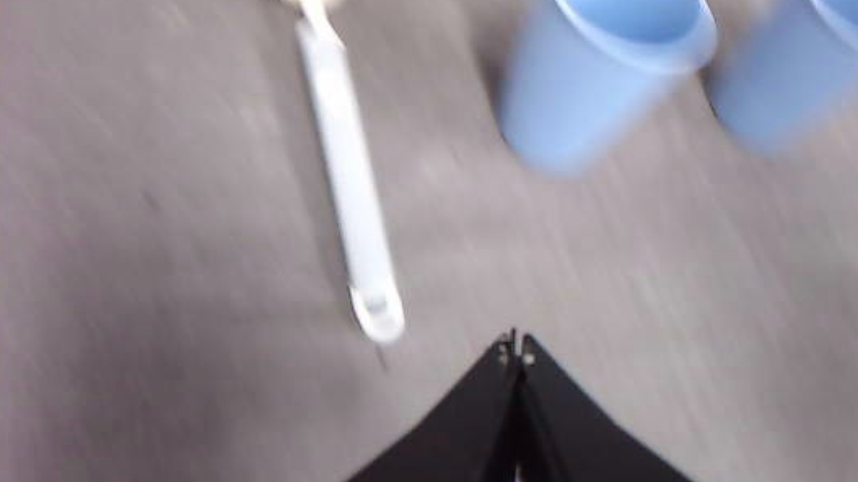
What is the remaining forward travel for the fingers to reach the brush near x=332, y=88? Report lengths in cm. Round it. 25
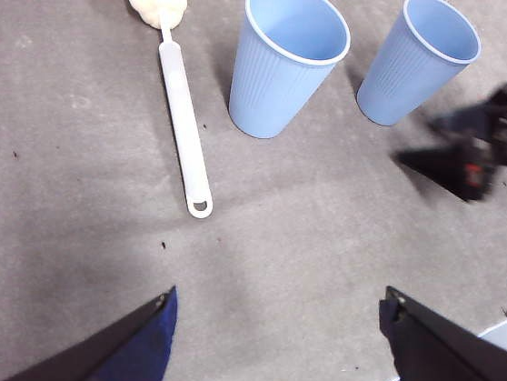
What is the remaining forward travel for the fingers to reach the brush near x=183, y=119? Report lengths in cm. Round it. 23
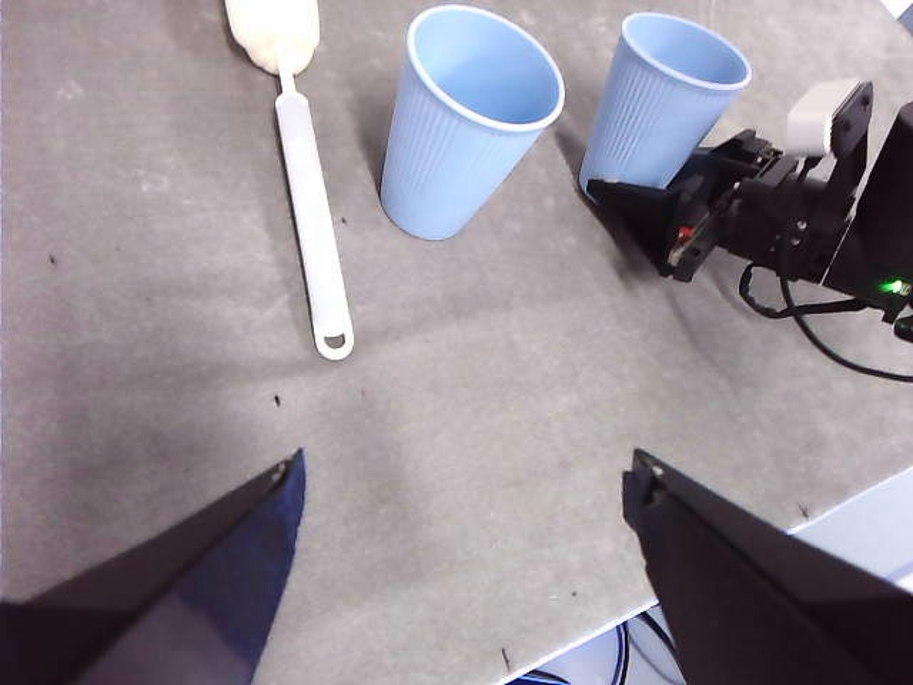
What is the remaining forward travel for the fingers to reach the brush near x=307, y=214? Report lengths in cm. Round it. 24
